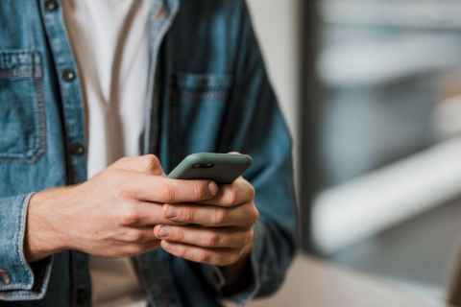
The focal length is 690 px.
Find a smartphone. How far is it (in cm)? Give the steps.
Pixel: (212, 167)
Endpoints: (168, 175), (251, 164)
Apparent size = √((251 − 168)² + (175 − 164)²) = 84 px
Actual size ≈ 7.8 cm
Depth = focal length × actual size ÷ apparent size = 690 × 7.8 ÷ 84 = 64.1 cm
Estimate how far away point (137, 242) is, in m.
0.718
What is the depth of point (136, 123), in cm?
88.8
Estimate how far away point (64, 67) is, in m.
0.830
